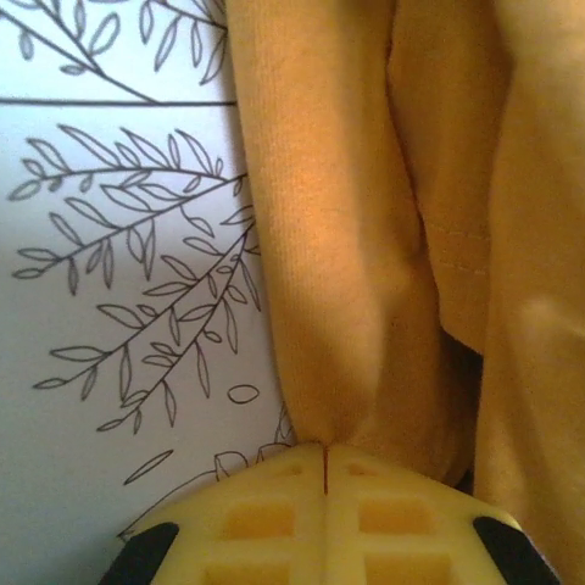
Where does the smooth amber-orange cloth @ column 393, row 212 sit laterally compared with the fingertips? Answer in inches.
0.5in to the right.
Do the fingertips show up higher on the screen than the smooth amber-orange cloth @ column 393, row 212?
No.
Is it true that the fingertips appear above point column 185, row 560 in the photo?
Yes.
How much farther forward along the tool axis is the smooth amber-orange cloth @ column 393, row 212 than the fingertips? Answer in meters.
Around 0.014m.
